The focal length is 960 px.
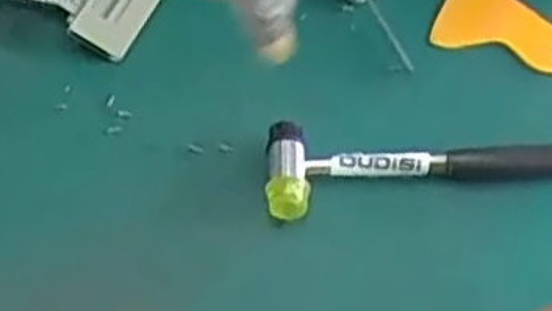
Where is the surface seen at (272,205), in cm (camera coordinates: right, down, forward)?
(-0.2, 3.0, 58.1)

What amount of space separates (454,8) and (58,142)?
0.921 feet

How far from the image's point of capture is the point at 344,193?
597mm

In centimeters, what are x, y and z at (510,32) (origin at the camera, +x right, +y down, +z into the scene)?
(16.3, -8.6, 65.4)

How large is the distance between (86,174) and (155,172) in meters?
0.045

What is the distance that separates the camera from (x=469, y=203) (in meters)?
0.598

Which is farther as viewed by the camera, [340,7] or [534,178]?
[340,7]

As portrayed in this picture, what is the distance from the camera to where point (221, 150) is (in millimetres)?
630

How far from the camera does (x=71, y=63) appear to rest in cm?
66.6

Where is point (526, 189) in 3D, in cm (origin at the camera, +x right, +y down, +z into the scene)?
(15.5, 2.1, 58.8)

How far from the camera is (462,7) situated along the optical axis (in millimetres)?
646

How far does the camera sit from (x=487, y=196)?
0.595 metres

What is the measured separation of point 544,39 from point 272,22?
0.440 metres

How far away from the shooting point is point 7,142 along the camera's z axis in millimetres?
651

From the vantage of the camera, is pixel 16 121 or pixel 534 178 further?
pixel 16 121

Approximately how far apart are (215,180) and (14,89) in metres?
0.155

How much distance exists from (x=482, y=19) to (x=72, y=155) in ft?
0.952

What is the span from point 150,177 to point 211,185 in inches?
1.60

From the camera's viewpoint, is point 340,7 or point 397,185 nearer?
point 397,185

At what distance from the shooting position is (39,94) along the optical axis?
0.662m

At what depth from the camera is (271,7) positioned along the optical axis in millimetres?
246
